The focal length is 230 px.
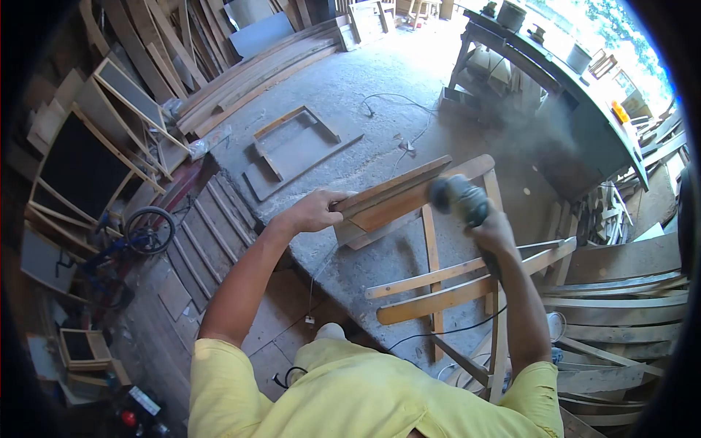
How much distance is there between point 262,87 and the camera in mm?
1646

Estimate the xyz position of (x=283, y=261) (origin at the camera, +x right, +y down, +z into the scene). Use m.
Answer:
(-0.417, 0.244, 1.378)

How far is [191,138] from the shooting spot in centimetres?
148.8

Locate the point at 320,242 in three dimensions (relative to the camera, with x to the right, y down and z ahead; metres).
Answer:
(-0.159, 0.107, 1.201)

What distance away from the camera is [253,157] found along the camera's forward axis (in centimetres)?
137.7

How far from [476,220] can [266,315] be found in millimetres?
1353

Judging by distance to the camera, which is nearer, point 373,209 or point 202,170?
point 373,209

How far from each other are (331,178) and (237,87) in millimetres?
1287

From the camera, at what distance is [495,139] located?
1.380 metres

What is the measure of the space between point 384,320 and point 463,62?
1768mm

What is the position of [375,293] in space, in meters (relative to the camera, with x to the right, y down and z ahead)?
(0.117, 0.329, 1.009)

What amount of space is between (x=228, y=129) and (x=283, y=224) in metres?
1.632

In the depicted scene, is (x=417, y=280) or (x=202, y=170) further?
(x=202, y=170)

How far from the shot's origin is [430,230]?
1075 mm

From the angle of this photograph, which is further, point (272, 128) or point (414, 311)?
point (272, 128)

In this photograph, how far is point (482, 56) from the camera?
3.868ft

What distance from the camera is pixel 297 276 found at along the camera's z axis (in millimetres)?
1405

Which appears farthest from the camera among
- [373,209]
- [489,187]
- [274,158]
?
[274,158]

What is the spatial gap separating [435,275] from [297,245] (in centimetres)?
72.7

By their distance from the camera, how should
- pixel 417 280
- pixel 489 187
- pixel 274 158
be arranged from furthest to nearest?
1. pixel 274 158
2. pixel 417 280
3. pixel 489 187

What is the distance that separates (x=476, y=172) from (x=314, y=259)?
34.96 inches

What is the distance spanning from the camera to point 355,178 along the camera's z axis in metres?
1.312

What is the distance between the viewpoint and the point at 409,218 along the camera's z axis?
3.678ft
